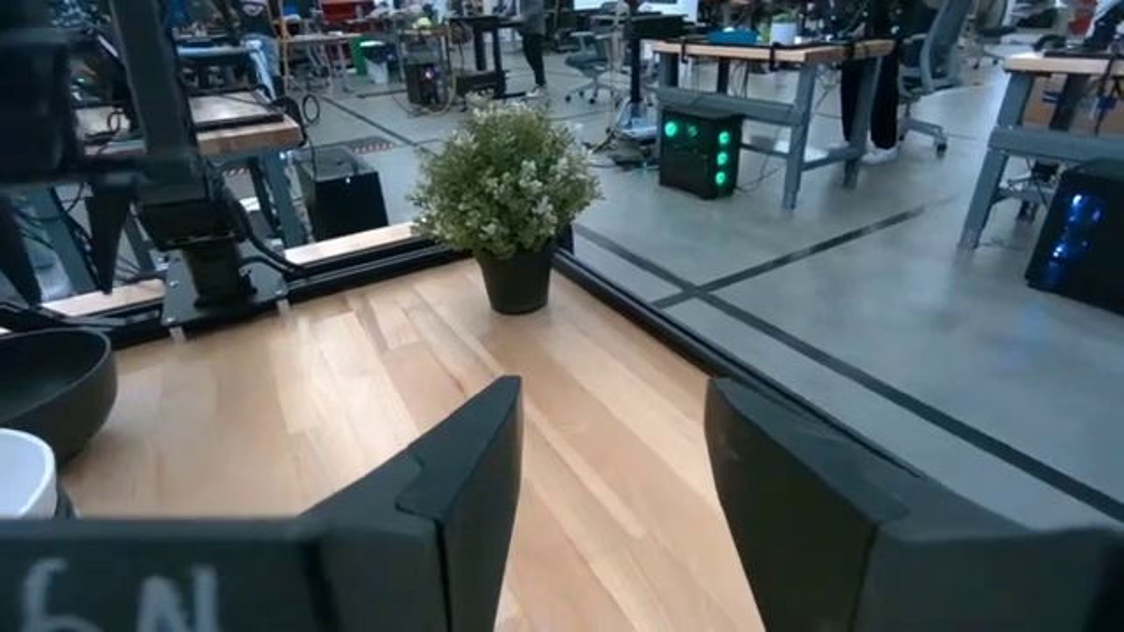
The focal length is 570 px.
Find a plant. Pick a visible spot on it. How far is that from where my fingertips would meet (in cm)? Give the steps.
Where the fingertips would meet: at (614, 411), depth ≈ 10.9 cm
Plant: at (510, 193), depth ≈ 52.4 cm
Ahead = object depth − fingertip depth = 52.4 − 10.9 = 41.5 cm
Right of the fingertips ≈ -5.6 cm
Down from the fingertips ≈ -13.0 cm
Straight-line distance = √(ahead² + right² + down²) = √(41.5² + (-5.6)² + (-13.0)²) = 43.8 cm
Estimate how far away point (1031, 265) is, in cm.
233.2
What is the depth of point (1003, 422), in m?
1.656
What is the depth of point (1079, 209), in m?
2.140
